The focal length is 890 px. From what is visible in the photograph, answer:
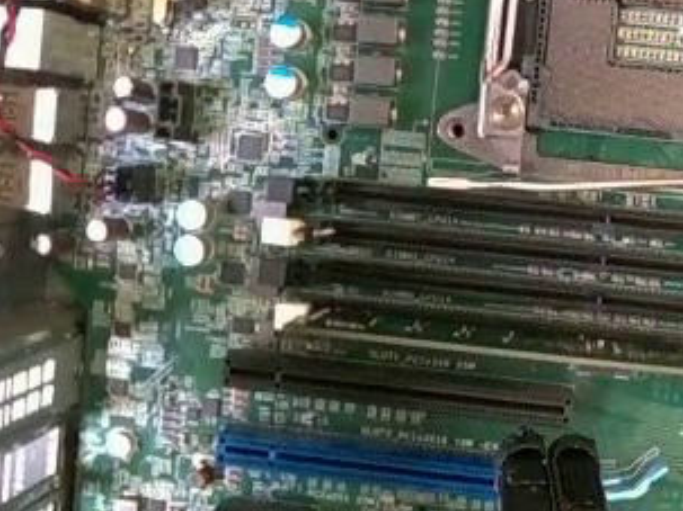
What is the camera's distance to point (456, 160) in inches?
8.93

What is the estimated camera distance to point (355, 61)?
23.0cm

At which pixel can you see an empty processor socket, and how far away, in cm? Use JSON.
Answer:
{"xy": [648, 32], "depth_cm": 21.1}

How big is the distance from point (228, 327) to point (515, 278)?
78 millimetres

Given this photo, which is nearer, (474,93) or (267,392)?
(474,93)

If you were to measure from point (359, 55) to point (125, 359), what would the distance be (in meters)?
0.104

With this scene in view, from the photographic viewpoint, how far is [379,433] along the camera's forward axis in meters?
0.239

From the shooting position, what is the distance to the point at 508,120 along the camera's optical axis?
0.219m

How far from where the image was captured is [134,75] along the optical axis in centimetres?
24.4

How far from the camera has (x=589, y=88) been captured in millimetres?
216

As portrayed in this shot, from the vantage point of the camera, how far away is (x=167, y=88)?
233 mm

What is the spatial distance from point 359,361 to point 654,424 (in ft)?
0.258

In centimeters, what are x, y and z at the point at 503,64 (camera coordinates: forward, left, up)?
(22.0, -4.1, 4.9)

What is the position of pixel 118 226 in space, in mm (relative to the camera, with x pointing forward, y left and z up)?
(244, 57, 8)

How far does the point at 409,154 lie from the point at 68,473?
0.129 m

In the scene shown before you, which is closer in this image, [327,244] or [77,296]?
[327,244]

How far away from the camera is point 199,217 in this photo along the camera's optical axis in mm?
236
